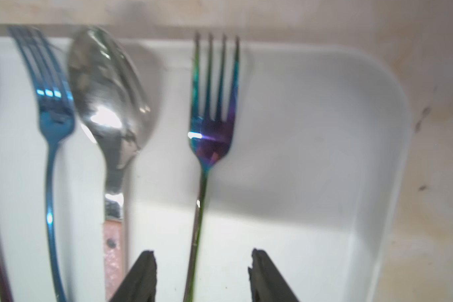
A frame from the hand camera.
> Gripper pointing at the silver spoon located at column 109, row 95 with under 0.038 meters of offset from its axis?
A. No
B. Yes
A.
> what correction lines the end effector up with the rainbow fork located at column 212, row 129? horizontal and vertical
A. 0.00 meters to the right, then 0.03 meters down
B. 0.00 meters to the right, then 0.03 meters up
B.
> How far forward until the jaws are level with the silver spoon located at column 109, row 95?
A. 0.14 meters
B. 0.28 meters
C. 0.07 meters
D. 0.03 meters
D.
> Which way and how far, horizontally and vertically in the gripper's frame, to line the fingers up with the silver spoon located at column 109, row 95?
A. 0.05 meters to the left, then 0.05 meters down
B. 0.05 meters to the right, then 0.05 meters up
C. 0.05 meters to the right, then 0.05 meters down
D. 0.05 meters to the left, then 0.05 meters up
D.
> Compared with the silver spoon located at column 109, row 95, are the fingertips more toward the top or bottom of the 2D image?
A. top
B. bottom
B.
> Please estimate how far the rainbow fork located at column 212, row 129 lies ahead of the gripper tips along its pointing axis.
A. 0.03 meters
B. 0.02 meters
A.
